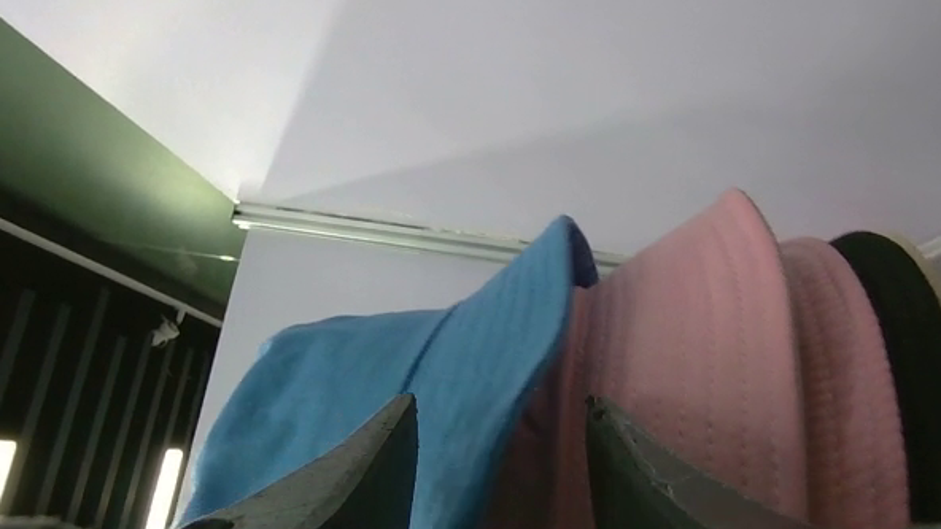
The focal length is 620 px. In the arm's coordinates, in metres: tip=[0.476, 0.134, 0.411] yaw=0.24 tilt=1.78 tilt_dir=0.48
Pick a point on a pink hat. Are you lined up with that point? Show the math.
Pink hat: at (739, 367)
Going straight down, the gripper lands at: (501, 415)
Error right in the picture ~ 0.017 m
Error up in the picture ~ -0.015 m, after correcting for the viewing angle (in raw pixels, the point is above the landing spot)
Picture right, in the arm's axes = (cos(yaw), sin(yaw)) = (cos(0.24), sin(0.24)) = (0.971, 0.238)
Picture up, in the arm's axes = (-sin(yaw), cos(yaw)) = (-0.238, 0.971)
Move = error right * picture right + error up * picture up = 0.017 * (0.971, 0.238) + (-0.015) * (-0.238, 0.971) = (0.020, -0.011) m
New position = tip + move = (0.476, 0.134) + (0.020, -0.011) = (0.496, 0.123) m
Distance to move = sqrt(0.020**2 + (-0.011)**2) = 0.023 m
Lined up (within 0.02 m)? 0.023 >= 0.02, so no
